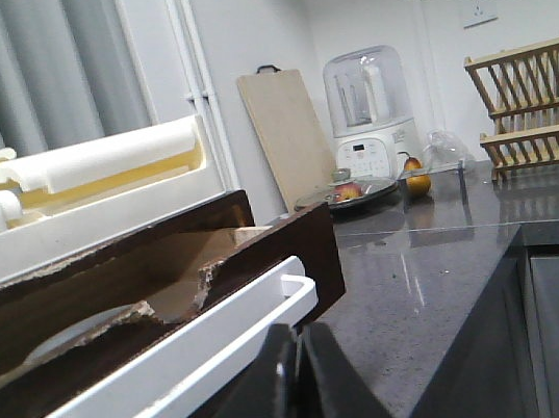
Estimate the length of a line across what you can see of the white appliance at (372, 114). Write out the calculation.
Physical size ≈ 21.1 cm
Edge pixels: (332, 124), (409, 105)
Apparent size = sqrt((409 - 332)^2 + (124 - 105)^2) = 79 px
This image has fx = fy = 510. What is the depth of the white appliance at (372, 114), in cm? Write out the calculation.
Depth = focal length * physical size / apparent size = 510 * 21.1 / 79 = 136.2 cm
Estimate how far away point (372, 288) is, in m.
0.702
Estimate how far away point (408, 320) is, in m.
0.587
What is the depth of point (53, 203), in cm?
33.8
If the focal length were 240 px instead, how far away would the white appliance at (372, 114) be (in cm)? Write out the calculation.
Depth = focal length * physical size / apparent size = 240 * 21.1 / 79 = 64.1 cm
